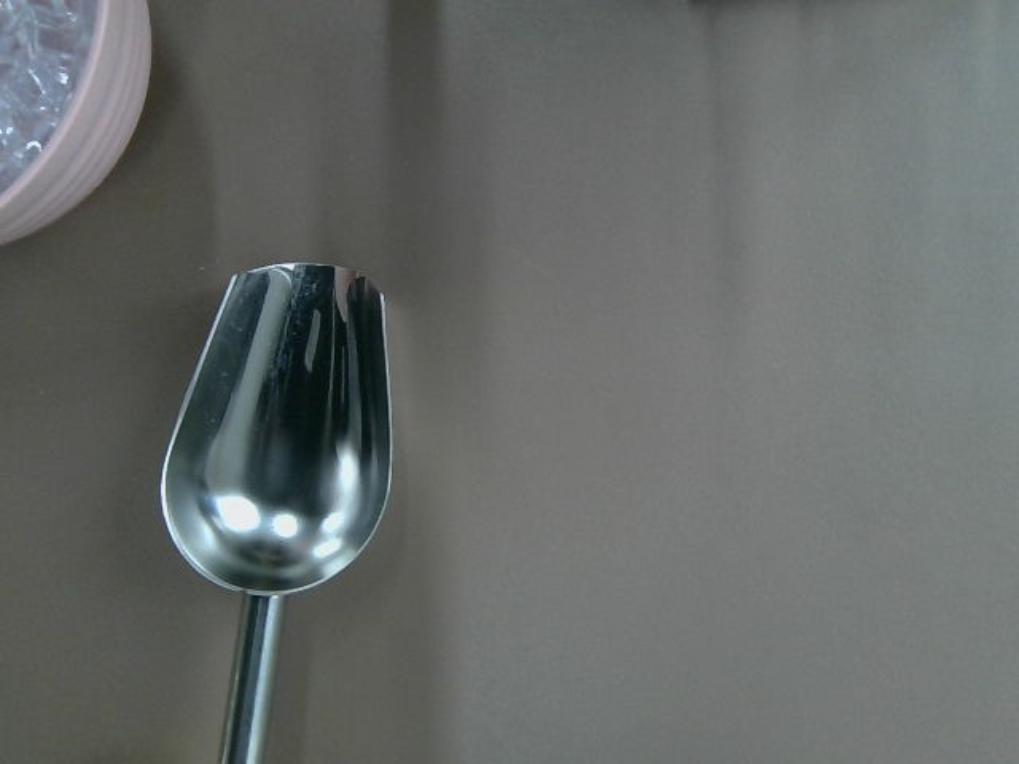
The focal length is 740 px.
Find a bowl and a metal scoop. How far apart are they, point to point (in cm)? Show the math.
Bowl: pixel (89, 136), depth ~ 27.6 cm
Metal scoop: pixel (281, 452), depth ~ 32.5 cm
Gap in the image plane ~ 13.6 cm
Depth gap = 32.5 - 27.6 = 4.9 cm
Straight-line distance = sqrt(gap in the image plane**2 + depth gap**2) = sqrt(13.6**2 + 4.9**2) = 14.5 cm
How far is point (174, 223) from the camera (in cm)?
35.6
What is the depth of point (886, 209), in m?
0.347
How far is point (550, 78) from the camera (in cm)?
35.0
